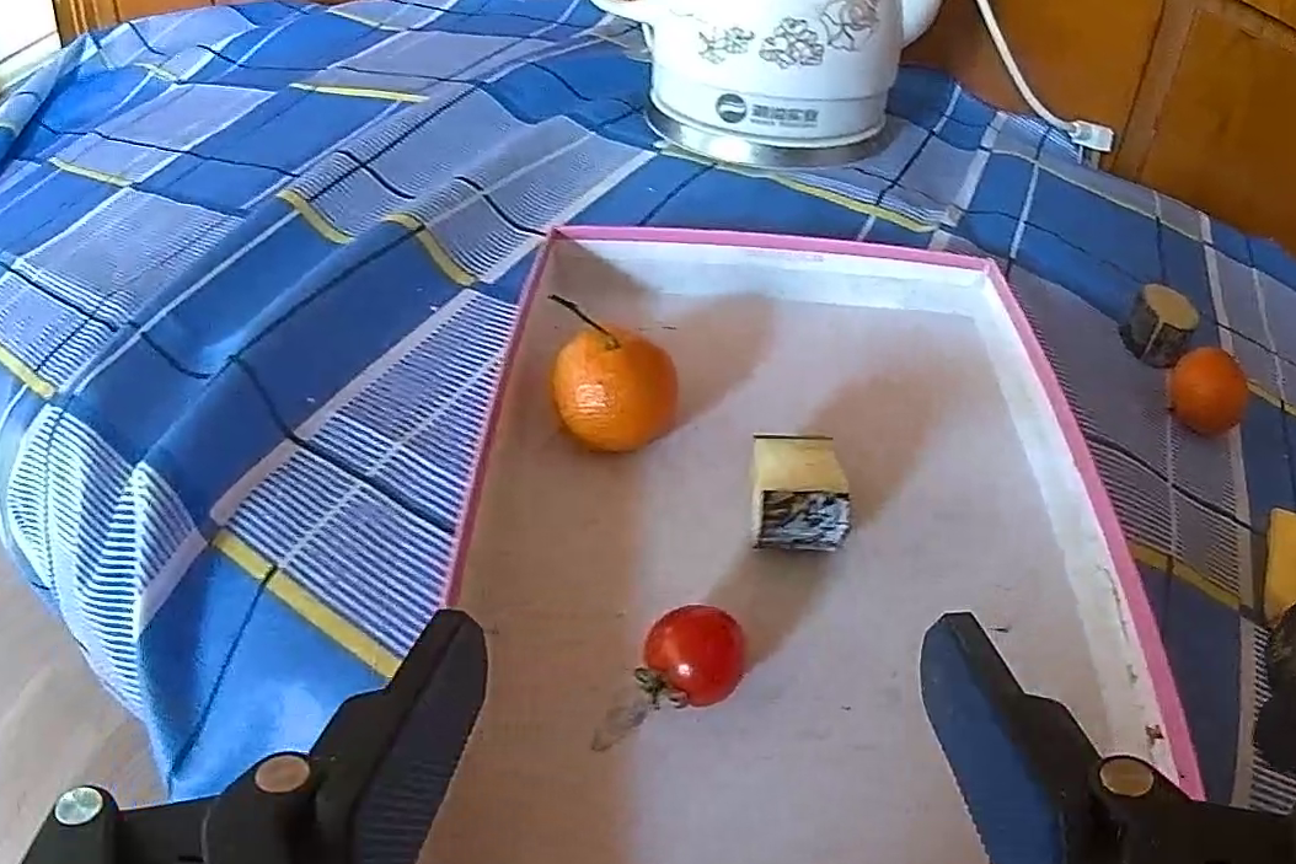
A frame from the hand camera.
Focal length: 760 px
If an editor dragged the two together until they overlapped, respecting occlusion by depth, which of the white kettle or the red fruit located at (x=696, y=651) would get covered?
Answer:
The white kettle
In a camera coordinate system whose z axis points into the scene, would the white kettle sit at a higher z than the red fruit located at (x=696, y=651)?
Answer:
Yes
